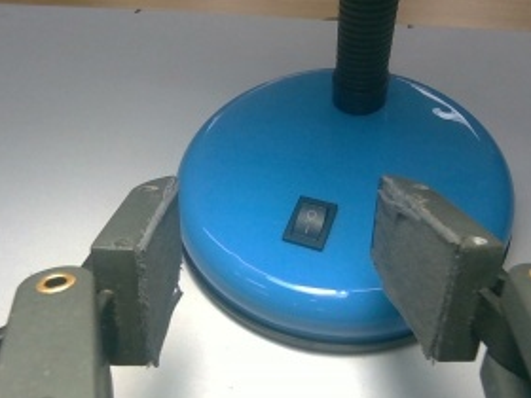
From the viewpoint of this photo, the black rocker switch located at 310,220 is 15.3 centimetres away.
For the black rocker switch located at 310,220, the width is 1.5 centimetres.
